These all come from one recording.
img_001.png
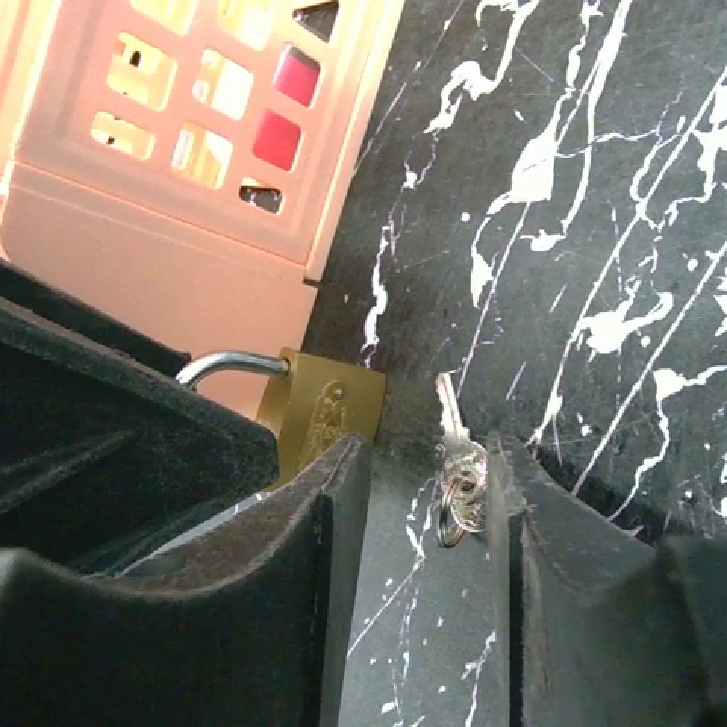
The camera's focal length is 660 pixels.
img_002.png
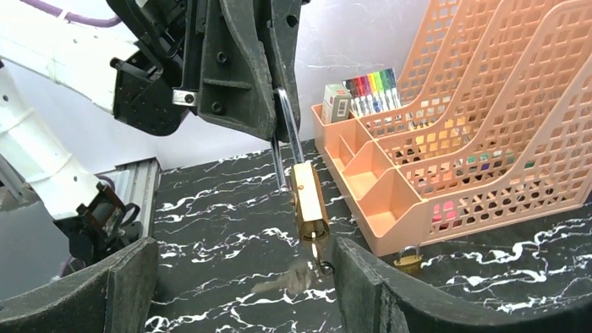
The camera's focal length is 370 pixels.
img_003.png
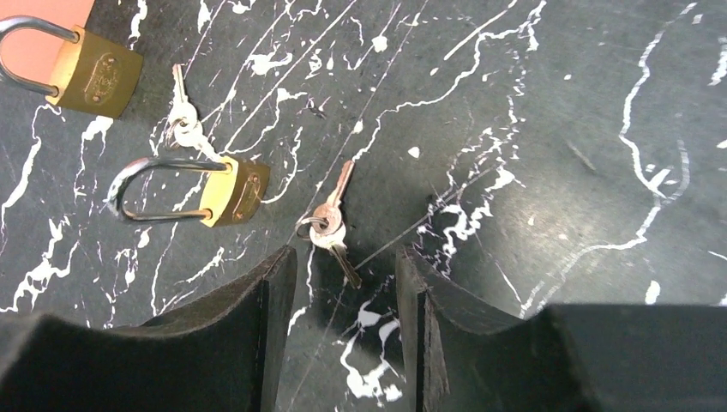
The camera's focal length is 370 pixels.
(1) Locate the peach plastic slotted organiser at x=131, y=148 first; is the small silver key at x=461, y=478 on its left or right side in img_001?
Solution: right
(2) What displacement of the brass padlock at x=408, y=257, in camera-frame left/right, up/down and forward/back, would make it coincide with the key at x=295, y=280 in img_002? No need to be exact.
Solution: left: 15 centimetres, down: 4 centimetres, forward: 4 centimetres
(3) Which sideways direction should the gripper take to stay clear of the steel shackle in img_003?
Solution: right
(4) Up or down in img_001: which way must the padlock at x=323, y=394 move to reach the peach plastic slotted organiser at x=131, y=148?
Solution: up
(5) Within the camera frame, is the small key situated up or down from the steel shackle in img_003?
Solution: down
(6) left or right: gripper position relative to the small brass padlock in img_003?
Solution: right
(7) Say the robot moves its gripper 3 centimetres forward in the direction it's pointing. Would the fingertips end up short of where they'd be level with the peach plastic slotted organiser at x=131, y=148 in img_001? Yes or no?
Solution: yes
